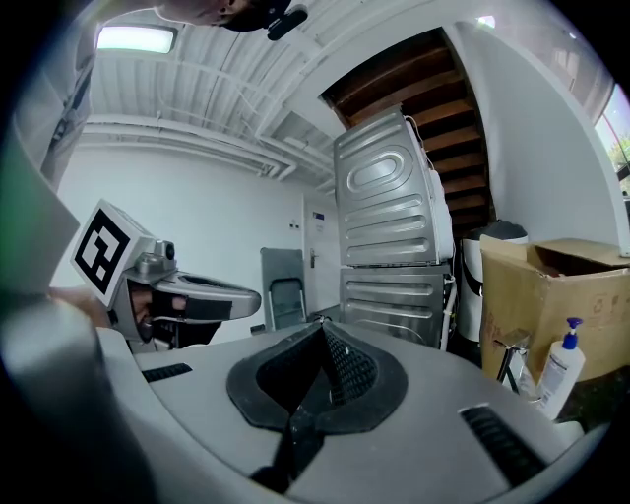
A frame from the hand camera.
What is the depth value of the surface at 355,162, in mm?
723
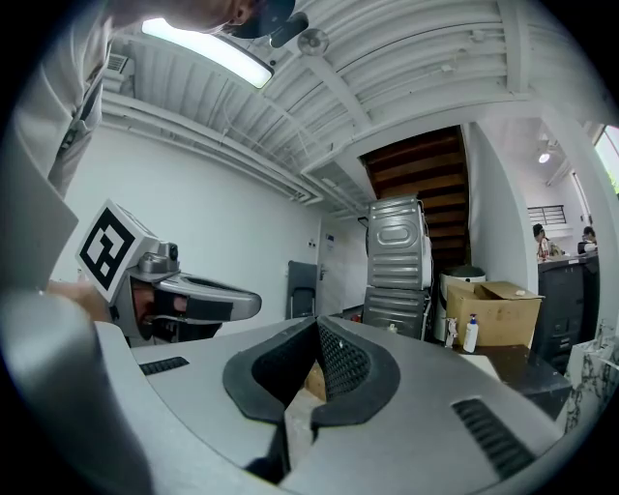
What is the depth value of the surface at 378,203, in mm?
1302
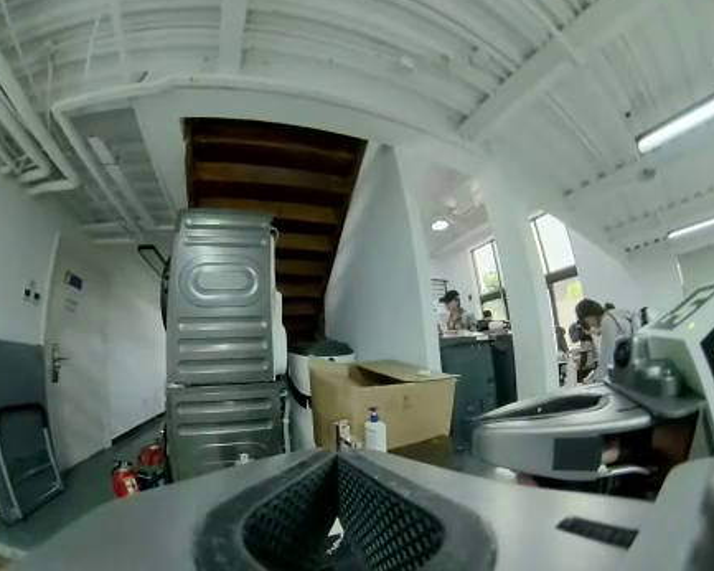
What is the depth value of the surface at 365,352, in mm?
1903
